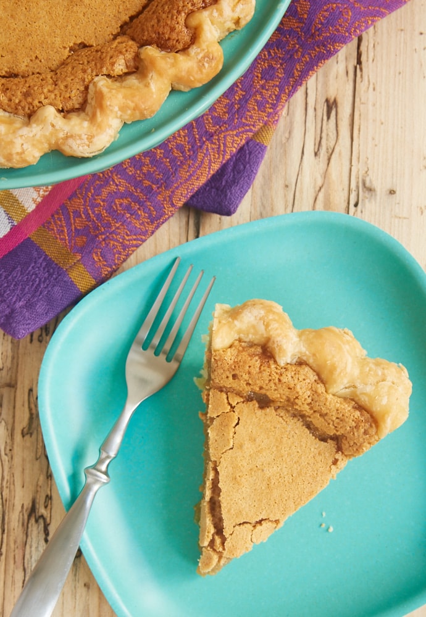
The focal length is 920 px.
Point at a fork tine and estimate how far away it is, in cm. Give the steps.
Location: (155, 306)
Edges: (137, 345), (179, 257)
Size in pixels = √((179 - 137)² + (345 - 257)²) = 98 px
Real size ≈ 4.5 cm
Depth = focal length × real size / size in pixels = 920 × 4.5 / 98 = 42.2 cm
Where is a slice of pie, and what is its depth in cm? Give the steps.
Location: (283, 420)
Edges: (199, 572), (334, 327)
Size in pixels = √((334 - 199)² + (572 - 327)²) = 280 px
Real size ≈ 12.2 cm
Depth = focal length × real size / size in pixels = 920 × 12.2 / 280 = 40.1 cm
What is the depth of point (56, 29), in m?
0.347
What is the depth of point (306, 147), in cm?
43.9
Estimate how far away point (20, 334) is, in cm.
42.0
